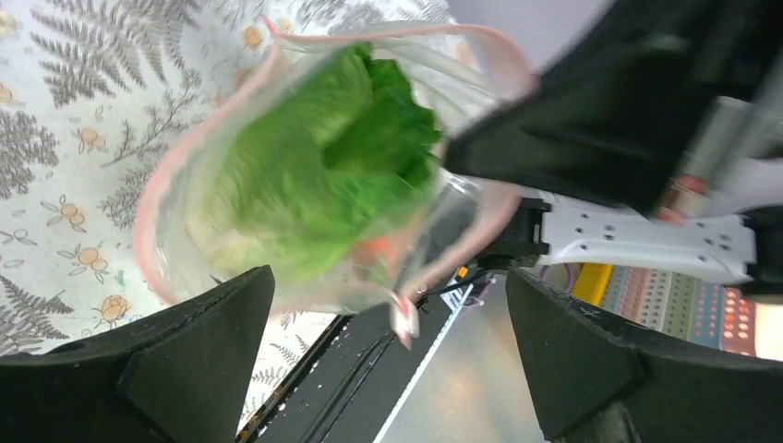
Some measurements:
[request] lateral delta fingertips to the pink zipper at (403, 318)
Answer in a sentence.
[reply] I'd say 0.7 centimetres to the right.
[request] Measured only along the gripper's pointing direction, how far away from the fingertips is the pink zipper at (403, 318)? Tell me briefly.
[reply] About 0.5 centimetres along the axis.
